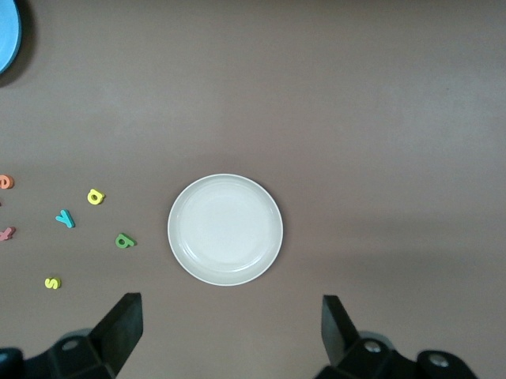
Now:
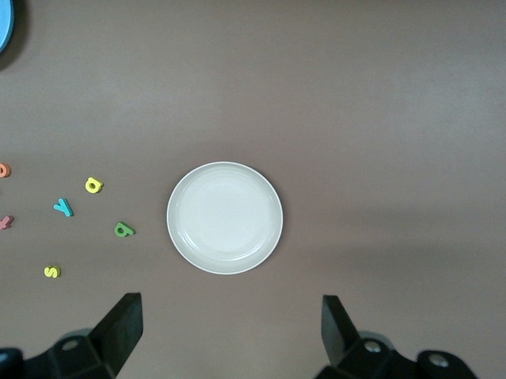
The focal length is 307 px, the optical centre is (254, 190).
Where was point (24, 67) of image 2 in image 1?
[29, 81]
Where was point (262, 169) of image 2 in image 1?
[262, 181]
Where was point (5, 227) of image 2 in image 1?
[7, 238]
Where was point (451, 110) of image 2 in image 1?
[448, 123]
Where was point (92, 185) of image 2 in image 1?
[94, 197]
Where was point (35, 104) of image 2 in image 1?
[40, 117]
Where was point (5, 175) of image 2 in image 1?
[9, 187]
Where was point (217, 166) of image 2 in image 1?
[218, 179]
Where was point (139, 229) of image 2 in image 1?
[140, 240]
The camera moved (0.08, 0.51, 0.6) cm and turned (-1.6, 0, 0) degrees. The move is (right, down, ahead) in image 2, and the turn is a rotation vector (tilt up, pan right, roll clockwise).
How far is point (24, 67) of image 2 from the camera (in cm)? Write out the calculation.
Match in image 1: (29, 81)
Lens distortion: small
Corrected for the turn = (29, 81) rotated by (1.6, 0, 0) degrees = (27, 71)
Disparity in y = 71 - 67 = 4 px, too small to triangulate
Estimated depth ≈ 51.8 cm
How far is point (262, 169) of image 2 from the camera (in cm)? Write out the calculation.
Match in image 1: (262, 181)
Lens distortion: small
Corrected for the turn = (262, 181) rotated by (1.6, 0, 0) degrees = (262, 172)
Disparity in y = 172 - 169 = 3 px, too small to triangulate
Estimated depth ≈ 52.9 cm
